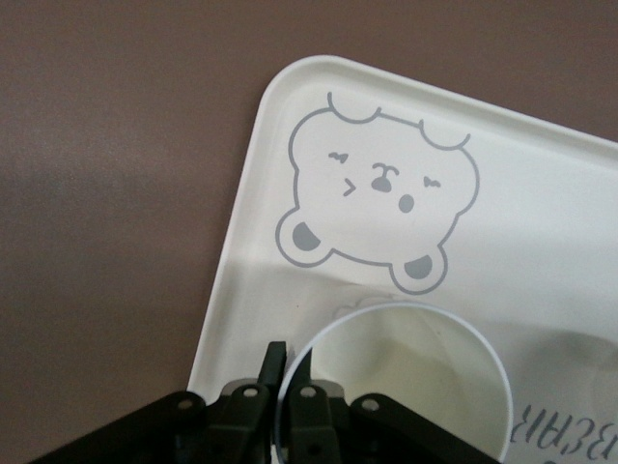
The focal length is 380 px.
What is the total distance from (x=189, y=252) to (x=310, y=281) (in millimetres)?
65

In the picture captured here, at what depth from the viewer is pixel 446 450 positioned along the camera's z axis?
0.297ft

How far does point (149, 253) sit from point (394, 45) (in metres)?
0.168

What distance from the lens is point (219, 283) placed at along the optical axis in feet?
0.603

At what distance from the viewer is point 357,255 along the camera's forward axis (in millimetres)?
197

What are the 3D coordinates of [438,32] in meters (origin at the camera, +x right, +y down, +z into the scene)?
(0.067, -0.108, 0.196)

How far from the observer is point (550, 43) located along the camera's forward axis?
20.1 cm

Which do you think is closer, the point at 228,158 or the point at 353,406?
the point at 353,406

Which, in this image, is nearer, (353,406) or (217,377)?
(353,406)

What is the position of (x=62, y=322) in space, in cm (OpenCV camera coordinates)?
(-12.9, 4.5, 19.2)

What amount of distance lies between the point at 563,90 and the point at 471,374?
162mm

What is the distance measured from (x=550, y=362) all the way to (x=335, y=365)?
123 mm

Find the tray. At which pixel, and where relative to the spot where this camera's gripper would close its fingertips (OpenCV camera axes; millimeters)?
(540, 193), offset (135, -85, 39)

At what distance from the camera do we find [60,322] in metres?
0.192

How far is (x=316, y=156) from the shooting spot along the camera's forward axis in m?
0.193

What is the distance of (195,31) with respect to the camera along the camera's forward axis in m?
0.188

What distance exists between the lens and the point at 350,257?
197mm
